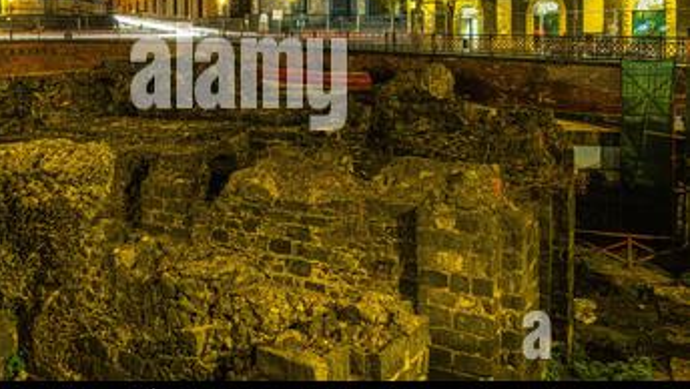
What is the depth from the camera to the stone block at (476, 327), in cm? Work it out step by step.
Opposite edges: (454, 322), (498, 329)
Actual span across the line of sight ≈ 39.4 cm
Apparent span = √((498 − 454)² + (329 − 322)²) = 45 px
Focal length ≈ 770 px
Distance = focal length × actual span ÷ apparent span = 770 × 39.4 ÷ 45 = 674.2 cm
